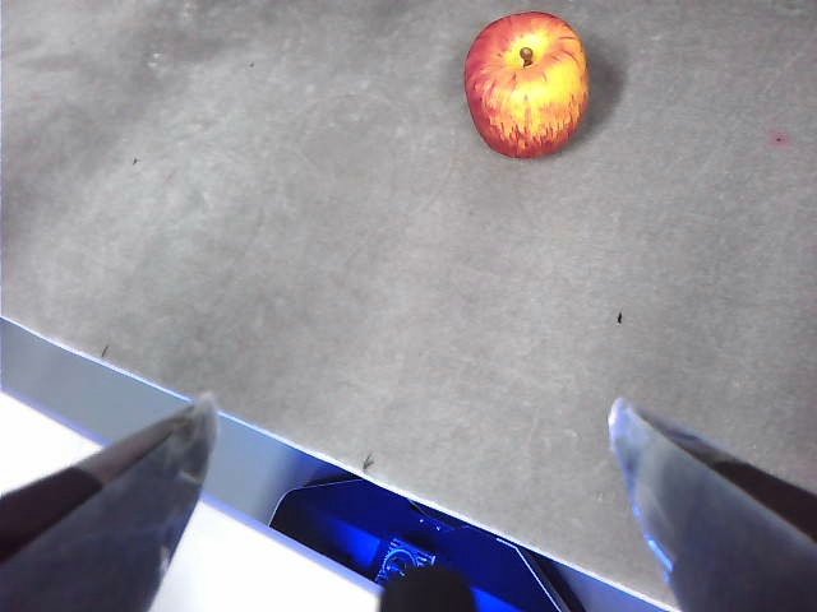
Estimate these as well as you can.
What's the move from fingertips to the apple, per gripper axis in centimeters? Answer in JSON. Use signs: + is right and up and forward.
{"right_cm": 5.7, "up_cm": 7.2, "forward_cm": 21.0}
